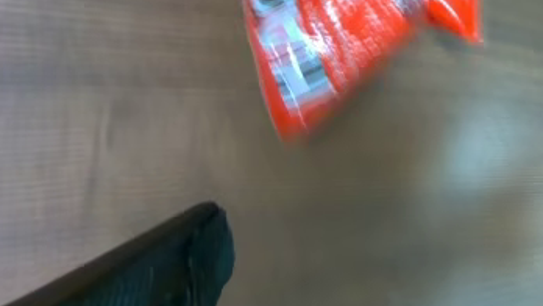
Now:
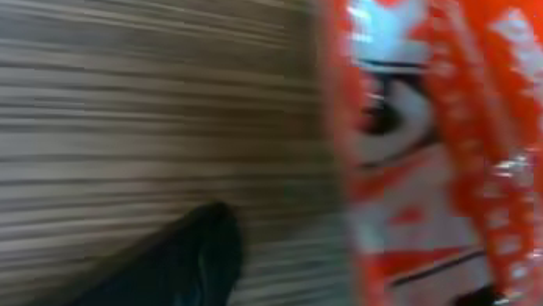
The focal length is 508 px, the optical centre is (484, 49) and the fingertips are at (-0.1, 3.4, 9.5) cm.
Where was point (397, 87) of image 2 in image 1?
out of view
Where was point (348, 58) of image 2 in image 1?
out of view
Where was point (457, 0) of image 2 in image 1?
out of view
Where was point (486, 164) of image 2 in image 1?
[316, 13]
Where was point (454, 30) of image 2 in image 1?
out of view
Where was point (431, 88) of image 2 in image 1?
out of view
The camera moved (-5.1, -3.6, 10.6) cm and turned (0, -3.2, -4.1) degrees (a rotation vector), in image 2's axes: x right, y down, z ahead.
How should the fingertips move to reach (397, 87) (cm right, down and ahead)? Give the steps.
Match in image 1: out of view, so can't triangulate
Depth ≈ 9.0 cm
Right of the camera = (x - centre x) * depth / focal length = (397 - 484) * 9.0 / 508 = -1.5 cm
Down from the camera = (y - centre y) * depth / focal length = (87 - 49) * 9.0 / 508 = 0.7 cm
From the fingertips = (right, down, depth) - fingertips = (-1.5, 0.7, 9.0) - (-0.1, 3.4, 9.5) = (-1.4, -2.7, -0.5) cm
Would closing now pinch that exact spot? no
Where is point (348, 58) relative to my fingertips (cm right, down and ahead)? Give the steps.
Match in image 1: out of view, so can't triangulate
Depth ≈ 8.5 cm
Right of the camera = (x - centre x) * depth / focal length = (348 - 484) * 8.5 / 508 = -2.3 cm
Down from the camera = (y - centre y) * depth / focal length = (58 - 49) * 8.5 / 508 = 0.2 cm
From the fingertips = (right, down, depth) - fingertips = (-2.3, 0.2, 8.5) - (-0.1, 3.4, 9.5) = (-2.2, -3.2, -1.0) cm
Would closing now pinch that exact spot? no
